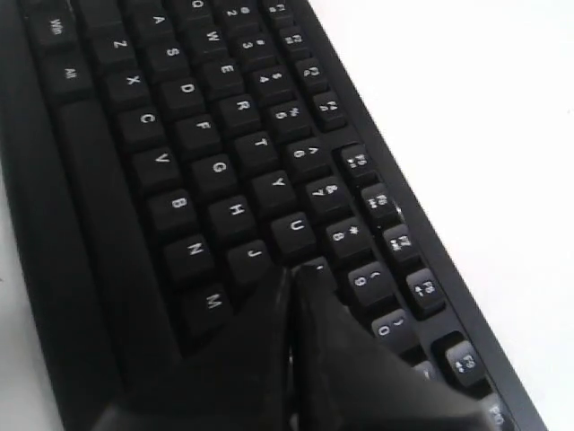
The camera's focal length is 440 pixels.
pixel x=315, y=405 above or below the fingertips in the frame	below
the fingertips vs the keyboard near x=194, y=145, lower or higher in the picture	lower
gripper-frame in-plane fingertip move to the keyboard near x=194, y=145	0.04 m left; 0.03 m up
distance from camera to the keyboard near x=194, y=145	0.17 m
